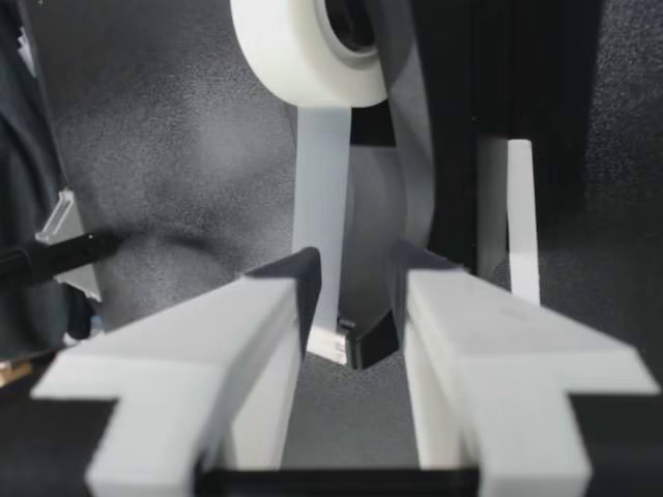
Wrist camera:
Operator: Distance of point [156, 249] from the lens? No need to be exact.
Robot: Point [156, 249] sits about 36 cm away.
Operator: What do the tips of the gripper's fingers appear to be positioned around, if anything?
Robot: The end of a tape dispenser
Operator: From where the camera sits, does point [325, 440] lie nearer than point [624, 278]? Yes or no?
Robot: No
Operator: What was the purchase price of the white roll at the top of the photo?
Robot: The photo does not show this.
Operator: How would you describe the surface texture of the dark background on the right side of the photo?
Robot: Finely speckled or grainy
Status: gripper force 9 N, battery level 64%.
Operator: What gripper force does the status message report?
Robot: 9 N
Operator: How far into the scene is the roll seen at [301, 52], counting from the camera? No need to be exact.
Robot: Approximately 16 cm.
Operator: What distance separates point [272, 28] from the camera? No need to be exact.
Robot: I'd say 15 cm.
